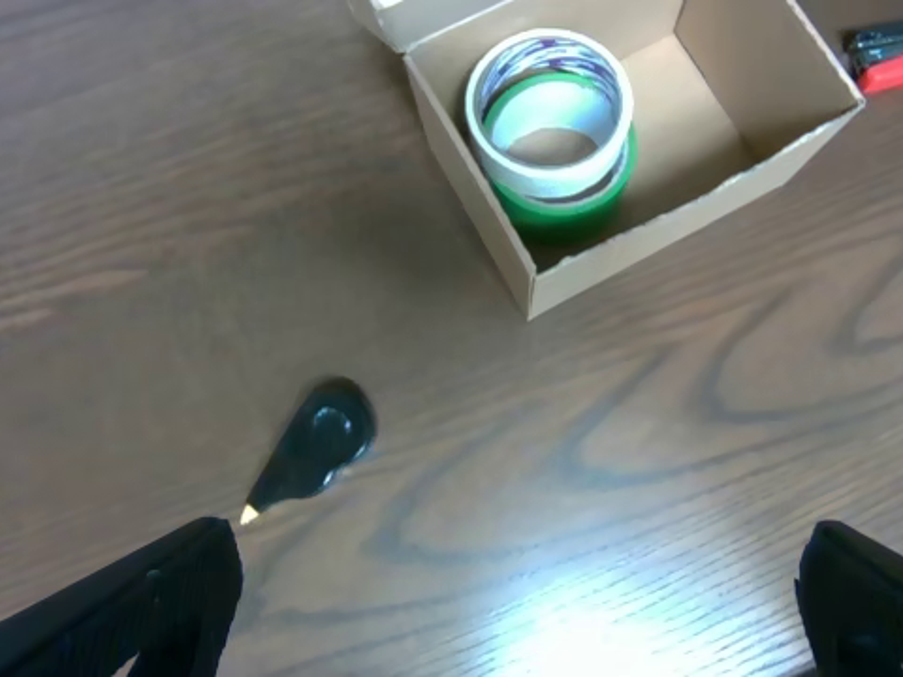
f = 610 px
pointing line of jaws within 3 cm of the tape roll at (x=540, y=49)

nope

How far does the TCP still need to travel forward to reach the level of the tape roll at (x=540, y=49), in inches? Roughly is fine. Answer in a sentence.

Looking down the gripper's axis, the fingertips are behind the tape roll at (x=540, y=49) by 12 in.

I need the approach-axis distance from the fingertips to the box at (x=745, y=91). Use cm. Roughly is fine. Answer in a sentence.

The forward distance from the fingertips along the gripper's pointing direction to the box at (x=745, y=91) is 34 cm.

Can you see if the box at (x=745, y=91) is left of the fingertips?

nope

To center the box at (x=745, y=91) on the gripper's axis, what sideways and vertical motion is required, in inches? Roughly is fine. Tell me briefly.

Move the gripper 6 in right and 2 in up.

